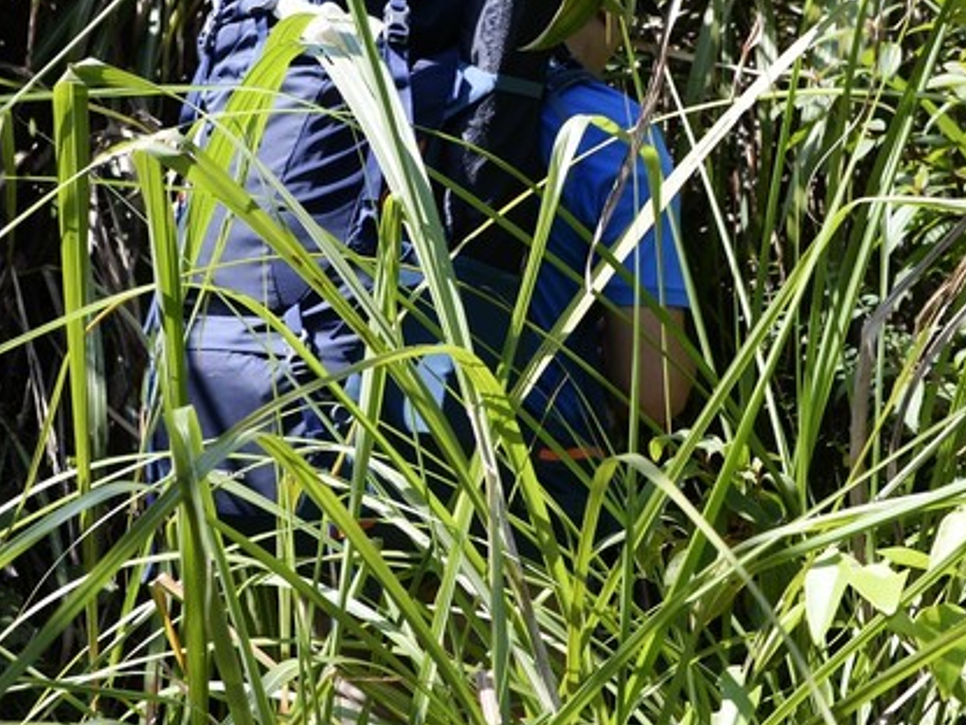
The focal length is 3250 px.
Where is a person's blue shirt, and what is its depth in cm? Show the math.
Location: (586, 247)
Opposite edges: (570, 442), (611, 87)
Size in the image = √((611 − 570)² + (442 − 87)²) = 357 px
True size ≈ 36.8 cm
Depth = focal length × true size / size in the image = 3250 × 36.8 / 357 = 335.0 cm
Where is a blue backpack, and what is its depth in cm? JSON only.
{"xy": [312, 142], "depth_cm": 343.7}
